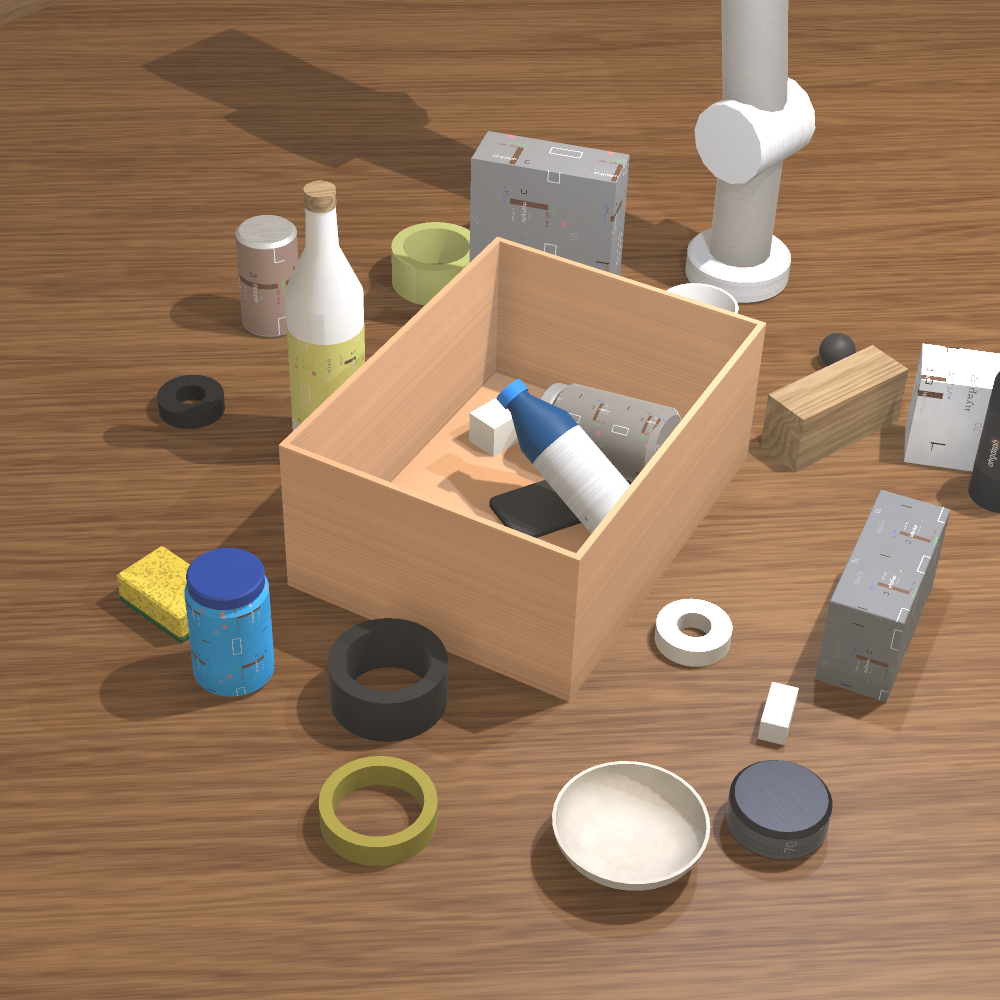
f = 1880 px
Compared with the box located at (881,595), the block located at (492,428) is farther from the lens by 0.9 feet.
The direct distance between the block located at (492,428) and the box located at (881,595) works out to 1.5 feet.
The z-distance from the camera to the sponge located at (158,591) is 5.6 feet.
